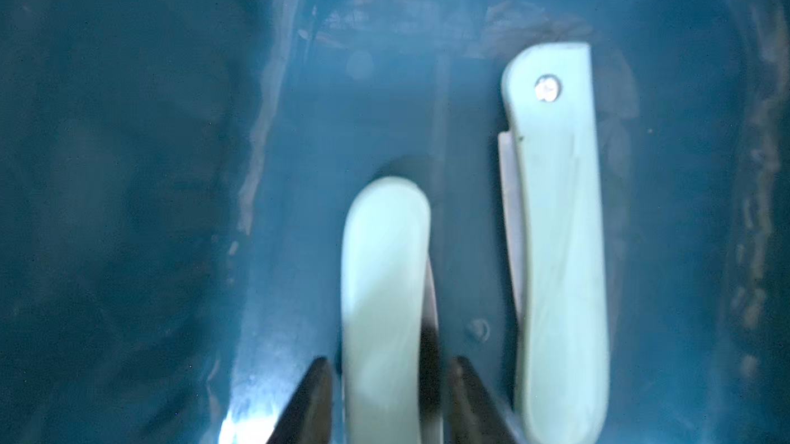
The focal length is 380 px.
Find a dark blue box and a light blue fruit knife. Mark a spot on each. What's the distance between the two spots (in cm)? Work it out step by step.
Dark blue box: pixel (85, 123), depth ~ 5.8 cm
Light blue fruit knife: pixel (384, 285), depth ~ 9.1 cm
Difference across the image ~ 5.7 cm
Depth difference = 9.1 - 5.8 = 3.3 cm
Distance = sqrt(difference across the image**2 + depth difference**2) = sqrt(5.7**2 + 3.3**2) = 6.6 cm
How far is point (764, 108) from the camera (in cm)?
10.1
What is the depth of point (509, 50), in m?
0.105
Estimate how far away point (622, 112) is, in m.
0.103
